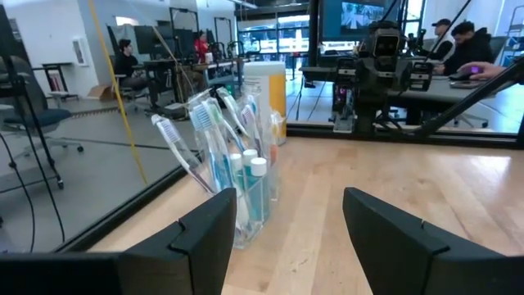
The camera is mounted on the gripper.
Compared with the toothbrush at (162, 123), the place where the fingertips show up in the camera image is lower.
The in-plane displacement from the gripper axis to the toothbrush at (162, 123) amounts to 5 inches left and 1 inch down.
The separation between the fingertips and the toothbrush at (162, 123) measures 10 inches.
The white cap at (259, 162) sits 15 inches from the camera.
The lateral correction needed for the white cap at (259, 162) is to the left.
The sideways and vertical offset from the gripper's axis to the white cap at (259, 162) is 1 inch left and 3 inches down.
